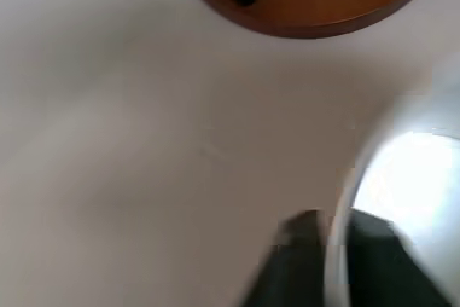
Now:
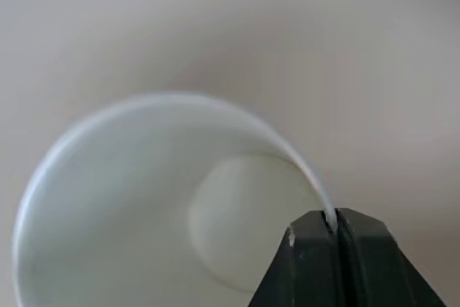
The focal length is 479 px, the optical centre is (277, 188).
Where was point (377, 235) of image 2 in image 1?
on the gripper
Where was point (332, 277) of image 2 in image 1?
on the gripper
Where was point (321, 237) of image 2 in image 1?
on the gripper
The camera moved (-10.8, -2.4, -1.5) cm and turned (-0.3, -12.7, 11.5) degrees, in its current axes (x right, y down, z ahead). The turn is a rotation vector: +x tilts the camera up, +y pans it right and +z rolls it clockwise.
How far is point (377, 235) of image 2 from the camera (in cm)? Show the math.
In image 1: it moves with the camera, so can't triangulate
Depth ≈ 7.7 cm
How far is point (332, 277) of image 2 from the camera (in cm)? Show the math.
In image 1: it moves with the camera, so can't triangulate
Depth ≈ 7.0 cm
